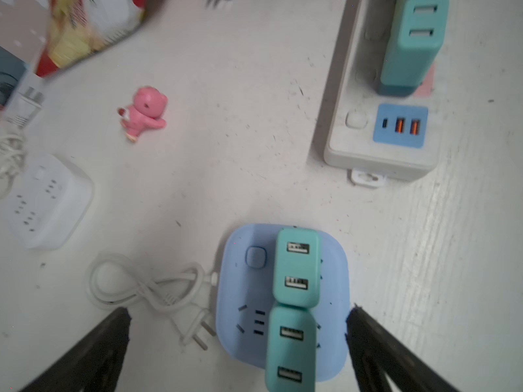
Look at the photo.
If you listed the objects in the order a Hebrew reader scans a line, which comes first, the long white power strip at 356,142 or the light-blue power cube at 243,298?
the long white power strip
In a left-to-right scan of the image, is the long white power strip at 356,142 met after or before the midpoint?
after
